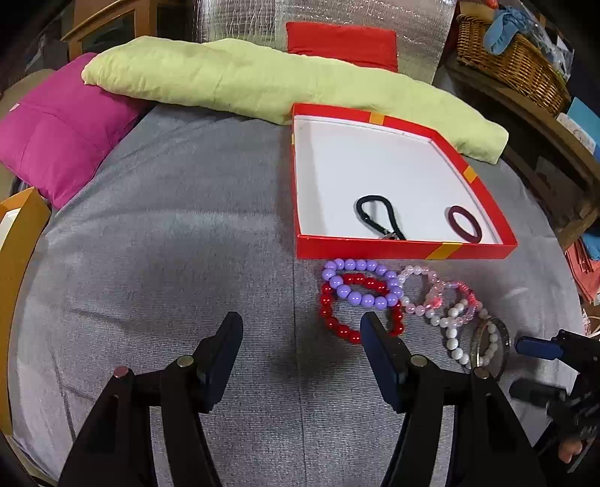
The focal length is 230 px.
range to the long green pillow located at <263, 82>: 26.0 cm.
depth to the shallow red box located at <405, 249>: 17.4 cm.
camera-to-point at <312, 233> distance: 19.6 cm.
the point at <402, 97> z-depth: 33.6 cm.
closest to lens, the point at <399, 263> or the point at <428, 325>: The point at <428, 325>.
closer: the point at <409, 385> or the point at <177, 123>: The point at <409, 385>.
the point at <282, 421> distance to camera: 11.3 cm.
